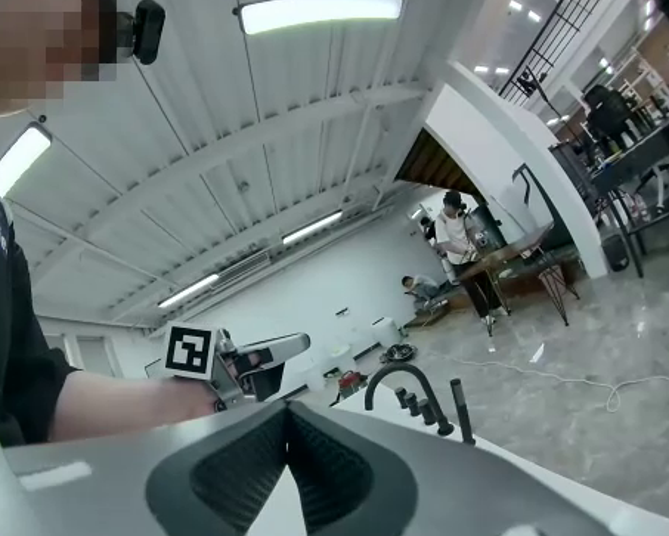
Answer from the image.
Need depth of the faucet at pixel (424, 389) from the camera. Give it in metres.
0.638 m
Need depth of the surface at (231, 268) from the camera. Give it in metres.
3.742 m
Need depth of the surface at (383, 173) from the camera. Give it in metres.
4.097 m
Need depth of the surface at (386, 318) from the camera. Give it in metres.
4.532 m
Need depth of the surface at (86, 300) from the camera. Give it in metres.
2.033 m
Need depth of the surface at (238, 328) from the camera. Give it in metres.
4.082 m
